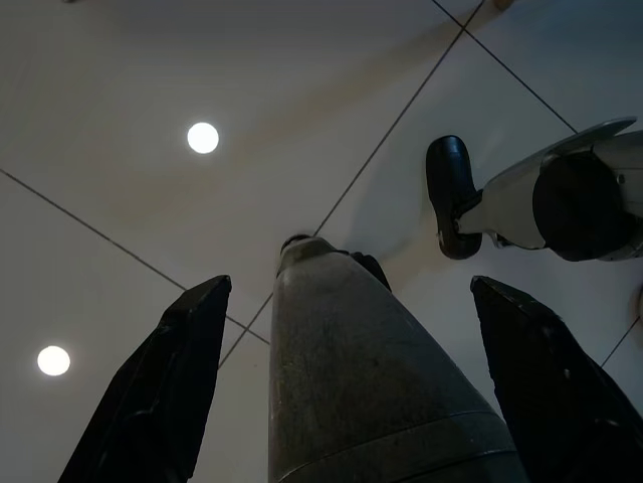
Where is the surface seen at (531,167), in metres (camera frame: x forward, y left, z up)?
(0.353, -0.178, 0.062)

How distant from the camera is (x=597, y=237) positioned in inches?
11.45

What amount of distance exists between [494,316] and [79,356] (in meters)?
0.71

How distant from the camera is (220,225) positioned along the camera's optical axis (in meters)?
0.63

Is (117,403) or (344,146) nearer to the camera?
(117,403)

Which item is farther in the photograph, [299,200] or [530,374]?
[299,200]

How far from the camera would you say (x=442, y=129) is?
65.2cm

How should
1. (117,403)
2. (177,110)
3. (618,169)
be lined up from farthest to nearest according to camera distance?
(177,110)
(618,169)
(117,403)

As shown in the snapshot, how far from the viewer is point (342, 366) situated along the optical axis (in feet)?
0.45

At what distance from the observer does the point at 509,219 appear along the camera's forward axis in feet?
1.33

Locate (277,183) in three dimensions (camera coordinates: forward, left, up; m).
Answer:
(0.631, 0.075, 0.085)

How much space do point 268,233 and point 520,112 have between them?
45.4 centimetres

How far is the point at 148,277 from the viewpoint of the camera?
633 millimetres

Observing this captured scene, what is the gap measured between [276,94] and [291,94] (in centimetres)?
2.2

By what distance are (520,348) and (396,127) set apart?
59.2 cm

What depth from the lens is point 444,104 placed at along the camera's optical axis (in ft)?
2.12

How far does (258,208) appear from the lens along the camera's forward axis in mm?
634

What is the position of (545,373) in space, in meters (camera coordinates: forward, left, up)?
(0.078, -0.042, -0.026)

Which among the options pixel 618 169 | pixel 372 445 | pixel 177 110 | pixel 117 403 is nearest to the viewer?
pixel 117 403

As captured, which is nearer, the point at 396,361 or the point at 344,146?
the point at 396,361

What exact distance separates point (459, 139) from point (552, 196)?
0.35 meters

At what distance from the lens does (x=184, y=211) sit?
2.040 ft

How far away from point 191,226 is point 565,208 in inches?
19.82
